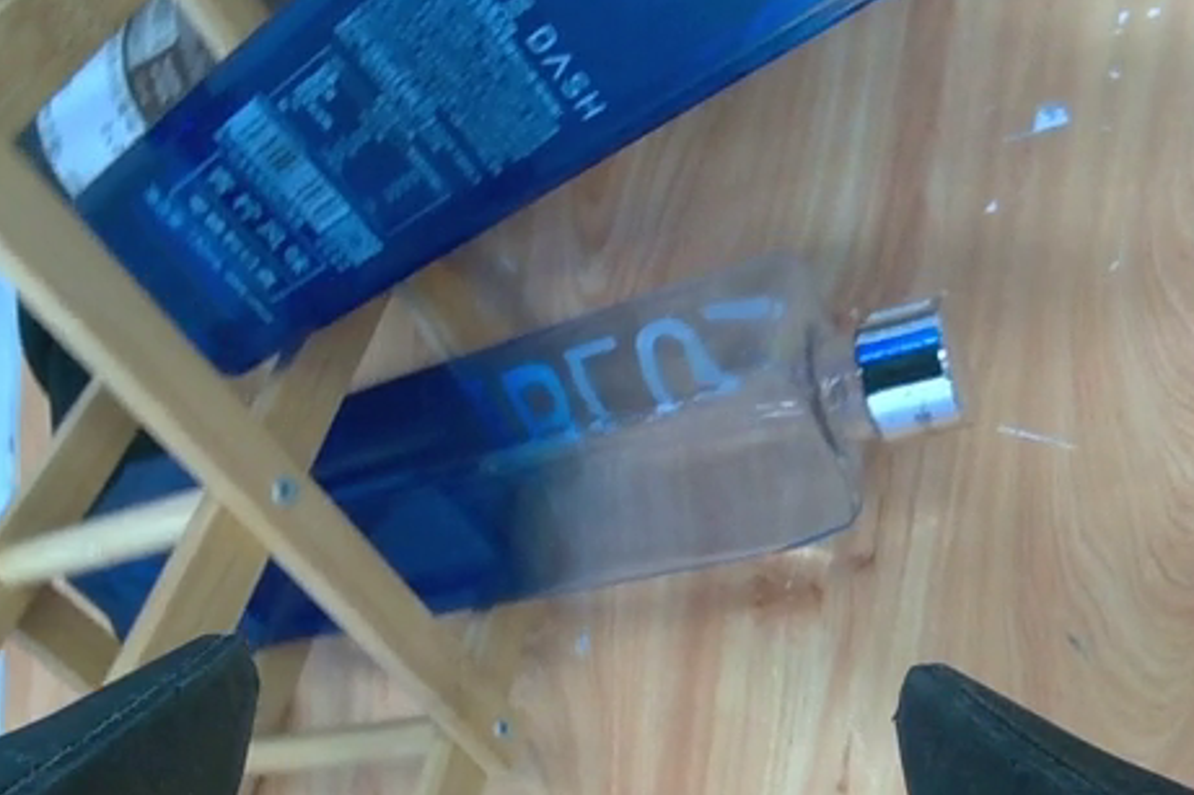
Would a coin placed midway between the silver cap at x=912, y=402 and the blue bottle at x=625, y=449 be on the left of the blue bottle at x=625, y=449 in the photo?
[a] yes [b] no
b
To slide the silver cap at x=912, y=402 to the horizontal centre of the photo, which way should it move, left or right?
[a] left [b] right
a
